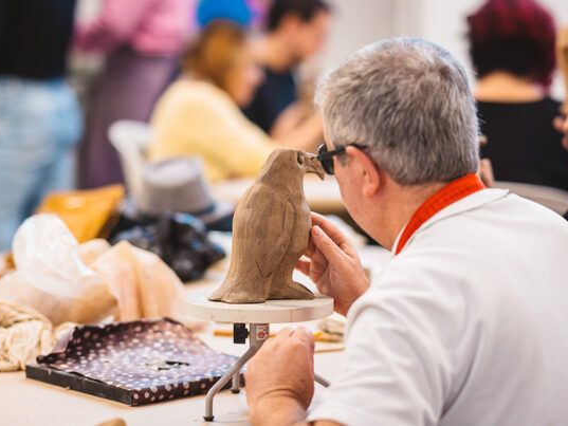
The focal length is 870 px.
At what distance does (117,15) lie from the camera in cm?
565

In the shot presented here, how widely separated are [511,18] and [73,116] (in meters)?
3.00

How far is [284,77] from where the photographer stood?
5674 millimetres

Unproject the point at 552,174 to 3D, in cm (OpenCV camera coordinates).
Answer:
(101, -14, 322)

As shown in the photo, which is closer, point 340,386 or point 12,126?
point 340,386

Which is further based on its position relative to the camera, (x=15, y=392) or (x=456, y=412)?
(x=15, y=392)

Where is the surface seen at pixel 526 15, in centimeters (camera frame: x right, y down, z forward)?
(94, -77, 334)

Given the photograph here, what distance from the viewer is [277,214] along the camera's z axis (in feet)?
5.10

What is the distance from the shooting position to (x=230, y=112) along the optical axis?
170 inches

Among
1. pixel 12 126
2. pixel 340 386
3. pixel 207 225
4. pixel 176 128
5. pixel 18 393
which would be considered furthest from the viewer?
pixel 12 126

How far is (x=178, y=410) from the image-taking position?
1.54 metres

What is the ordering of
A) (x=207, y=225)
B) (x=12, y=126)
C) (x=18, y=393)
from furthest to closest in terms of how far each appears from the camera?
(x=12, y=126) → (x=207, y=225) → (x=18, y=393)

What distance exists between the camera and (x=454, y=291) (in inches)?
46.8

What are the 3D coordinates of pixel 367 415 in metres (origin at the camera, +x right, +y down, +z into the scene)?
(0.11, 0.26, 1.09)

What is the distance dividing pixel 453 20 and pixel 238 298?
5.22 meters

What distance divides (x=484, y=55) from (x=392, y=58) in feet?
7.22

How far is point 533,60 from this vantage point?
3.35 metres

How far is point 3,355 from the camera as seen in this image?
182cm

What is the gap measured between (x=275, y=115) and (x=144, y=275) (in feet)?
11.7

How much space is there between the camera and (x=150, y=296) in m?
2.09

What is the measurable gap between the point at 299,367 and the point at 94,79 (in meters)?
5.26

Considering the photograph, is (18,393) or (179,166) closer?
(18,393)

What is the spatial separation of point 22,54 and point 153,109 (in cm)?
119
